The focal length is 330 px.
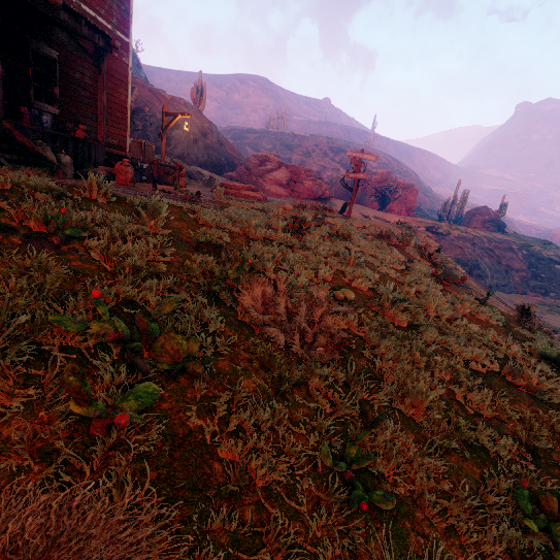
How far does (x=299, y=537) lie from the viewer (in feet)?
5.76

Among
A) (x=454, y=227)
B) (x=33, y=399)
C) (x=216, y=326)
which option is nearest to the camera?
(x=33, y=399)

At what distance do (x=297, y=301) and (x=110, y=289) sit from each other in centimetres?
194

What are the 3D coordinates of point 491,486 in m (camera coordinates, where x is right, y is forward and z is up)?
(1.67, 2.52, -1.62)

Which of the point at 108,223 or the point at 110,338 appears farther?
the point at 108,223

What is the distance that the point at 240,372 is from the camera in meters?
2.65

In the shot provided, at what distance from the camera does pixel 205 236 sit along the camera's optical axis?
16.5 feet

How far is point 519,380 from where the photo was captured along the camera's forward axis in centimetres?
423

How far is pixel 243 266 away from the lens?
4444 millimetres

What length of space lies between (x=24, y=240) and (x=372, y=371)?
3.59 metres

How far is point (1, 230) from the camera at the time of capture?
2.99m

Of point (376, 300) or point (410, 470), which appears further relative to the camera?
point (376, 300)

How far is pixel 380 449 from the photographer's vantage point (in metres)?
2.47

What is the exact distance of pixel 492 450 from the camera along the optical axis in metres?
2.89

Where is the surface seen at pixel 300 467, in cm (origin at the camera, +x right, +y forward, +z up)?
(14, 213, -123)

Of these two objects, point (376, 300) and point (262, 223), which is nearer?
point (376, 300)

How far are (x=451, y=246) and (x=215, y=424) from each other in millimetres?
35446

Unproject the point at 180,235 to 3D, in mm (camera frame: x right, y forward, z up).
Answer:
(-1442, 4871, 643)

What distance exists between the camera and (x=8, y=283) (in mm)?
2328

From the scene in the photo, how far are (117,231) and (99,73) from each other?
871 centimetres

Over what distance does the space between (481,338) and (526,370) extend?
1.00 meters

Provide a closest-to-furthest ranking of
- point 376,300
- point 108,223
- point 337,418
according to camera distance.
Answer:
point 337,418 → point 108,223 → point 376,300

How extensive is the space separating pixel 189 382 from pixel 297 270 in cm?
325
